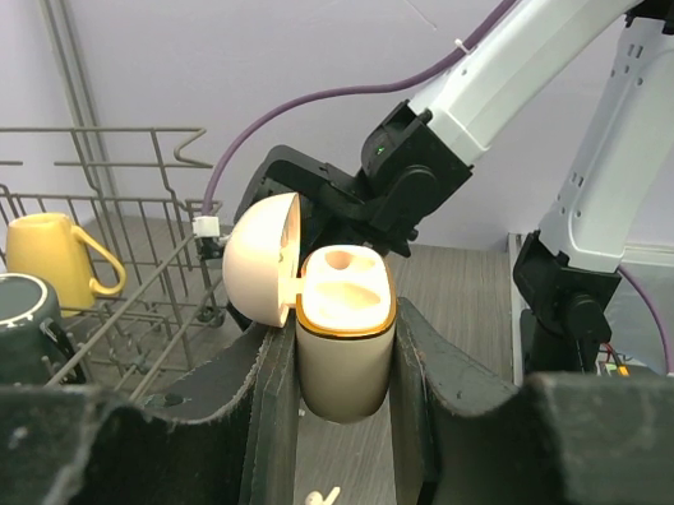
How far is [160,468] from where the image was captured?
0.045m

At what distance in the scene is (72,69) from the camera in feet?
2.715

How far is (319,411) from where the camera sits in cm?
11.5

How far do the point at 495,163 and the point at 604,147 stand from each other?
367 mm

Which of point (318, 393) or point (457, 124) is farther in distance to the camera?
point (457, 124)

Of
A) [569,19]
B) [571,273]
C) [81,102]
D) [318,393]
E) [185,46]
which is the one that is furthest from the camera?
[81,102]

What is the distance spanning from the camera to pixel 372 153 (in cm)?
37.4

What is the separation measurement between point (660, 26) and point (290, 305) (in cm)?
36.3

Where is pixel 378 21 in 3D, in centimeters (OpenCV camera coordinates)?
(5.8, -32.1, 68.4)

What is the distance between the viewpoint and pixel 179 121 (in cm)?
84.1

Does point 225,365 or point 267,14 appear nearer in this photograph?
point 225,365

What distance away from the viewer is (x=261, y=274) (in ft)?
0.338

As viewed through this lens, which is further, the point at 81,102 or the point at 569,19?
the point at 81,102

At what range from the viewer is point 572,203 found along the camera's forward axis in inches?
16.09

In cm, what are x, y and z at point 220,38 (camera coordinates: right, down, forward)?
(-17.6, -32.3, 75.5)

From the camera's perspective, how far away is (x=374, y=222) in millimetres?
360

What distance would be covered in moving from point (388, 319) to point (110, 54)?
0.871 metres

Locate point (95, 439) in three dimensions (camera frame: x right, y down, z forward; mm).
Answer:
(-16, 13, 34)

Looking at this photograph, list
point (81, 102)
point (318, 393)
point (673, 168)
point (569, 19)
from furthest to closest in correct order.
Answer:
1. point (81, 102)
2. point (673, 168)
3. point (569, 19)
4. point (318, 393)

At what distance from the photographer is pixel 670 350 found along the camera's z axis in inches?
21.10

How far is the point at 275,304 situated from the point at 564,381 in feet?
0.249

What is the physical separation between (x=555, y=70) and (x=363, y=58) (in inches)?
16.68

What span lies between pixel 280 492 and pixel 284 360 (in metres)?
0.024
